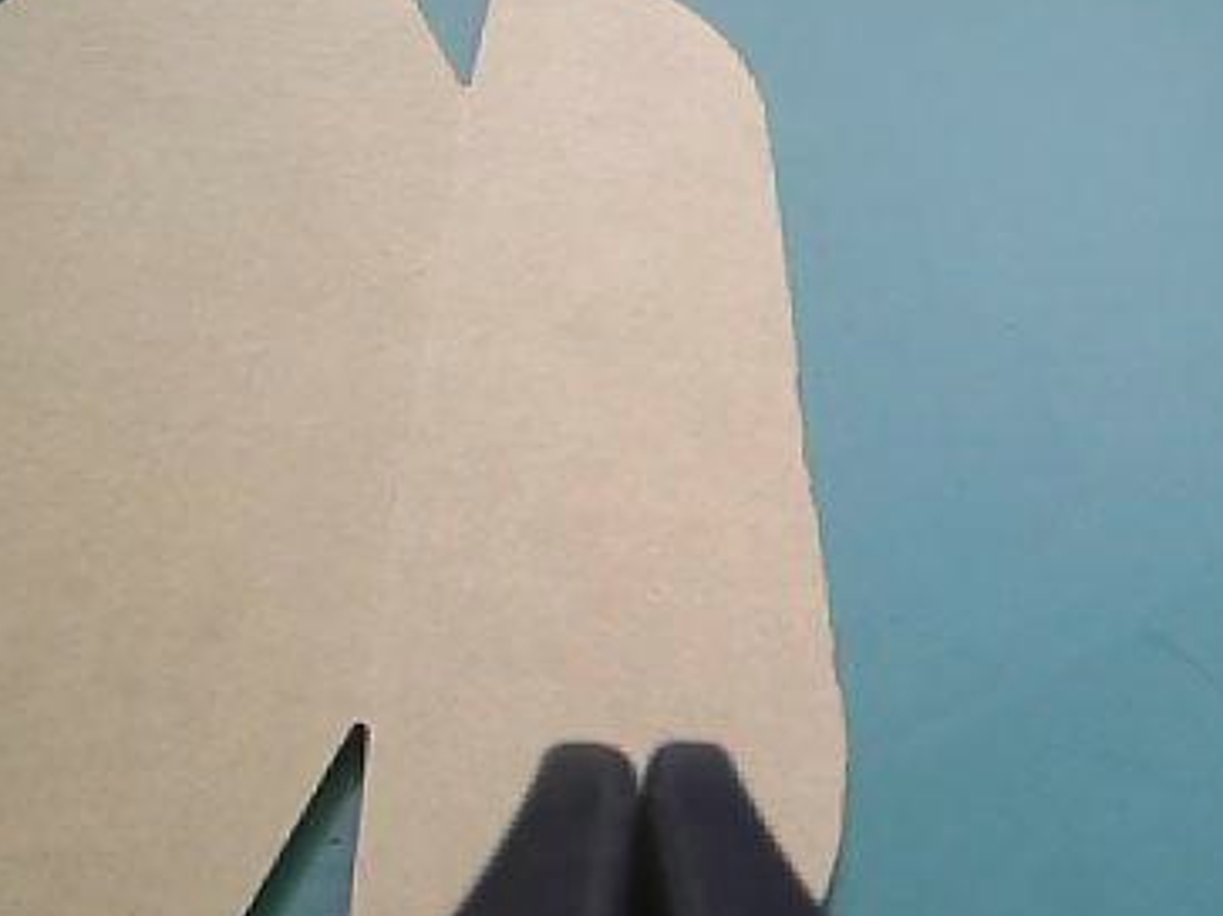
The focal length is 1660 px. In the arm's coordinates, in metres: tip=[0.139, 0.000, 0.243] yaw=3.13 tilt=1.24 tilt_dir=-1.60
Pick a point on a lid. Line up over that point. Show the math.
Lid: at (146, 436)
Going straight down, the gripper lands: below the picture
Gap right in the picture ≈ -0.111 m
Gap up in the picture ≈ 0.239 m
Picture right, in the arm's axes = (cos(yaw), sin(yaw)) = (cos(3.13), sin(3.13)) = (-1.000, 0.012)
Picture up, in the arm's axes = (-sin(yaw), cos(yaw)) = (-0.012, -1.000)
Move = gap right × picture right + gap up × picture up = -0.111 × (-1.000, 0.012) + 0.239 × (-0.012, -1.000) = (0.108, -0.240) m
Target = tip + move = (0.139, 0.000) + (0.108, -0.240) = (0.247, -0.240) m
Length of the move = √(0.108² + (-0.240)²) = 0.263 m
Already lined up (within 0.02 m)? 0.263 ≥ 0.02, so no
